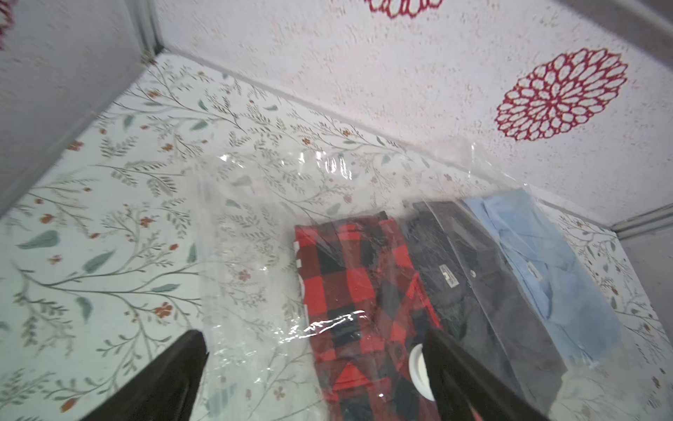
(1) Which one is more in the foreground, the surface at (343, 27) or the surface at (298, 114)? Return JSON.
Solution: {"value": "surface at (343, 27)"}
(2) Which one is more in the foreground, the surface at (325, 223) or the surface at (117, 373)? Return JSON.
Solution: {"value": "surface at (117, 373)"}
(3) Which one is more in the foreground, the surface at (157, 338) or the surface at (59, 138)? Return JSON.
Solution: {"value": "surface at (157, 338)"}
